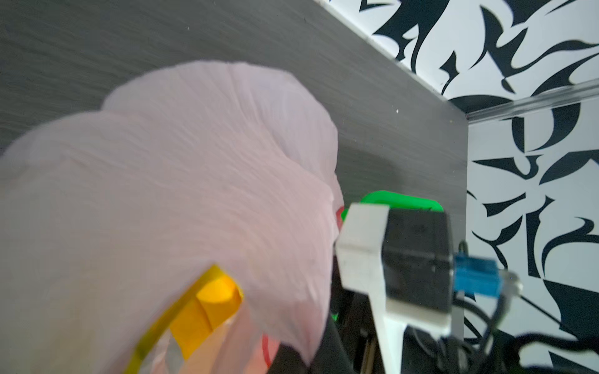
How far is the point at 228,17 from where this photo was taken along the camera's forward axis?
0.296 meters

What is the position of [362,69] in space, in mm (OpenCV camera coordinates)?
(117, -216, 444)

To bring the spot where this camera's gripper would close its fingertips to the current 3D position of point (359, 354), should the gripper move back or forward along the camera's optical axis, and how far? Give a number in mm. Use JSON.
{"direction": "forward", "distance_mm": 31}

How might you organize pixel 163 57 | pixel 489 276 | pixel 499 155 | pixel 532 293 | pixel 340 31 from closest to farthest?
pixel 489 276, pixel 163 57, pixel 340 31, pixel 532 293, pixel 499 155

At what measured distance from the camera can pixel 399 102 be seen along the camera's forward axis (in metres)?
0.512

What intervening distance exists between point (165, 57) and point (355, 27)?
388 mm

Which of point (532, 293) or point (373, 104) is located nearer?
point (373, 104)

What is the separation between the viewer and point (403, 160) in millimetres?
510

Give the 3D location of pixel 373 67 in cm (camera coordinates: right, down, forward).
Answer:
(14.7, -23.0, 46.5)

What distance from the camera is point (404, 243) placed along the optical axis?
82 mm

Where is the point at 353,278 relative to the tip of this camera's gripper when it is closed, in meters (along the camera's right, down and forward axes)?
(0.022, -0.009, 0.000)

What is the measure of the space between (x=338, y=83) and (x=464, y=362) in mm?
396

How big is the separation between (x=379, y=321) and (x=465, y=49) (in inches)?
24.83

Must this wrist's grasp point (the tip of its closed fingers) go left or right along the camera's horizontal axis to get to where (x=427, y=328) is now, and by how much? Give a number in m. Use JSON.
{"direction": "right", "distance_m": 0.052}

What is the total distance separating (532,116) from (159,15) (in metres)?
0.953

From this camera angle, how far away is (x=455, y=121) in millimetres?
670

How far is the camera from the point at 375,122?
46.1cm

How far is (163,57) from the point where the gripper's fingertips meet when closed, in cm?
29.9

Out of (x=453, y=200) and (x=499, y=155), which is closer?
(x=453, y=200)

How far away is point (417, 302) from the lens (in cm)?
8.5

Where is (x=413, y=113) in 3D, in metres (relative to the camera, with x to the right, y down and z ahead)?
(0.273, -0.158, 0.542)

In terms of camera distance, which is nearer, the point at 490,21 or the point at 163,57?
the point at 163,57

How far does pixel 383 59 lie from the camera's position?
485 millimetres

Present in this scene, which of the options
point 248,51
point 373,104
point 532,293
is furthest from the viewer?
point 532,293

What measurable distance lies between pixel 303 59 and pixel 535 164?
74.4cm

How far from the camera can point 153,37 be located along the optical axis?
247mm

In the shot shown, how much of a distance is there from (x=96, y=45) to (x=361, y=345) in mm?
354
